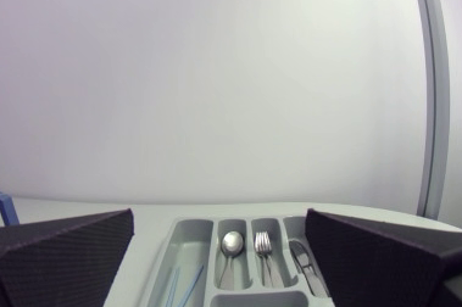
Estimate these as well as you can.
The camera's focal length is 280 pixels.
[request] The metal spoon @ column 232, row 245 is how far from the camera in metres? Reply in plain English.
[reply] Measured from the camera, the metal spoon @ column 232, row 245 is 0.517 meters away.
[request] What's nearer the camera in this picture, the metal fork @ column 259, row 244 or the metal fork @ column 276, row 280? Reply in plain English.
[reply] Looking at the metal fork @ column 259, row 244 and the metal fork @ column 276, row 280, what sits nearer the lens is the metal fork @ column 276, row 280.
